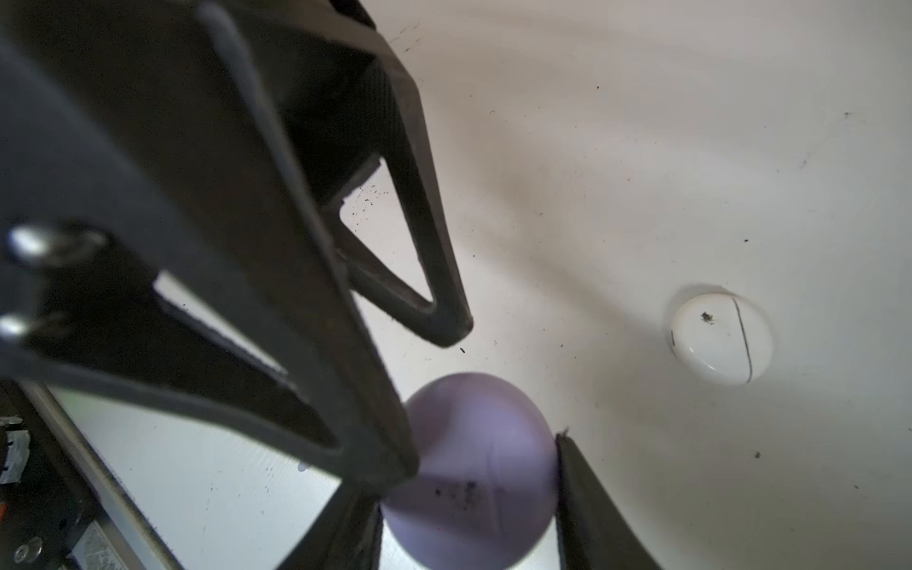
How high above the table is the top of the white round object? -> 0.8 inches
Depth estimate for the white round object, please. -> 7.1 inches
